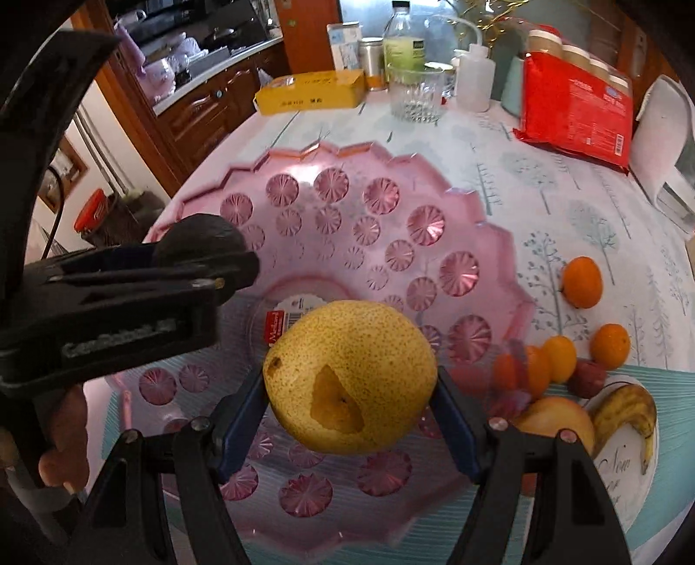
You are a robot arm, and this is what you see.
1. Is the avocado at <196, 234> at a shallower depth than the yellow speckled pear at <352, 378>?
No
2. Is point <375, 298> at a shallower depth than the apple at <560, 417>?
No
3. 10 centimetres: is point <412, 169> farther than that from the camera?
Yes
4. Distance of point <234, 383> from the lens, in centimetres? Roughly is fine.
Approximately 17 centimetres
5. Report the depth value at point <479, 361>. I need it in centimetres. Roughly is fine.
Approximately 12 centimetres
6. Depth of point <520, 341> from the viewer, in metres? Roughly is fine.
Approximately 0.11 metres
